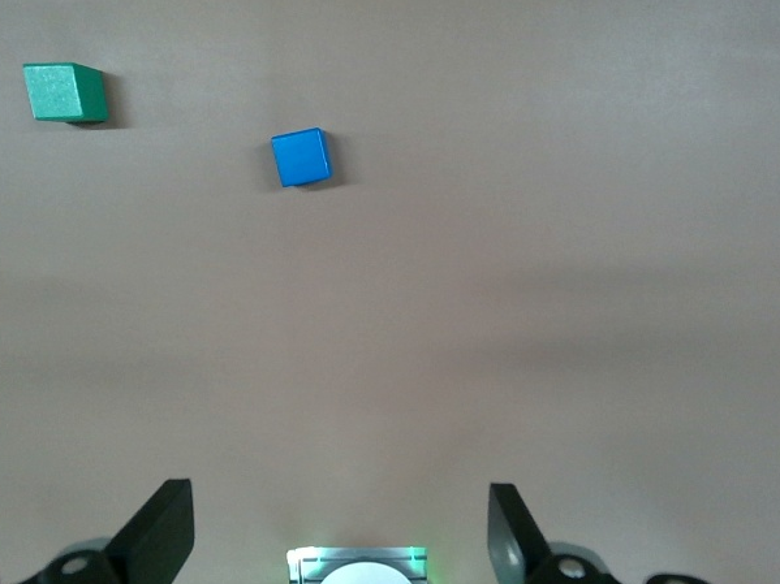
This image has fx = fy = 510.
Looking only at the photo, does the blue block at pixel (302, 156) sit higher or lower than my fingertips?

The blue block at pixel (302, 156) is higher in the photo.

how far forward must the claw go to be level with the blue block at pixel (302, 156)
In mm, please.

361 millimetres along the approach axis.

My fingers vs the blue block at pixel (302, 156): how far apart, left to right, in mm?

Should be 62 millimetres left.

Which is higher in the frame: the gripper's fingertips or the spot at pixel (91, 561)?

In the frame, the gripper's fingertips appear higher than the spot at pixel (91, 561).

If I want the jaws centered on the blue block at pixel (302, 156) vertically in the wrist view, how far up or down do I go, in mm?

That's 174 millimetres up, gripper frame.

